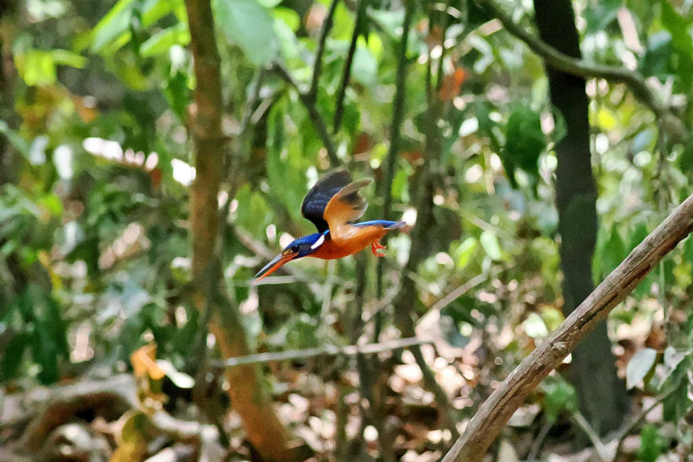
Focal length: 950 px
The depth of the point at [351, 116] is six feet.
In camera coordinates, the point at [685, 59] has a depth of five feet.
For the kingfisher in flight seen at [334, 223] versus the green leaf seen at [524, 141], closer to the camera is the kingfisher in flight.
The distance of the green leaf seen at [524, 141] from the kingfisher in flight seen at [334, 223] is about two feet.
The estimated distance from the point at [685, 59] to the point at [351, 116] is two feet.
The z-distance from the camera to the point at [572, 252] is five feet.
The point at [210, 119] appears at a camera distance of six feet.
